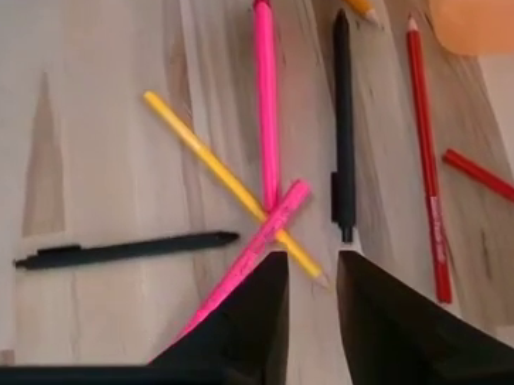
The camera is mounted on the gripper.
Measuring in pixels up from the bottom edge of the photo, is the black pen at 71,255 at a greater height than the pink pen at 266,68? no
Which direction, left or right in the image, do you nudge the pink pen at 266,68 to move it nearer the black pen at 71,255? left
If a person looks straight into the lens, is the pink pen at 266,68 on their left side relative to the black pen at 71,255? yes
